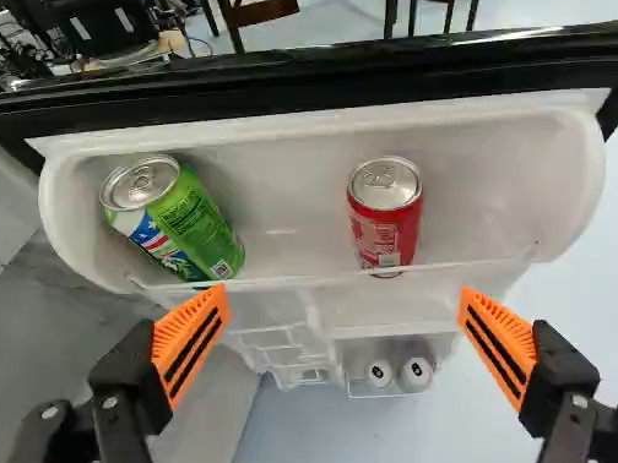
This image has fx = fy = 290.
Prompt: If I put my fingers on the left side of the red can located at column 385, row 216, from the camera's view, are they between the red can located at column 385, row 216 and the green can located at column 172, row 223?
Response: yes

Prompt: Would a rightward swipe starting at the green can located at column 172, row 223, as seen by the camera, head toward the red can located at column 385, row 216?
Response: yes

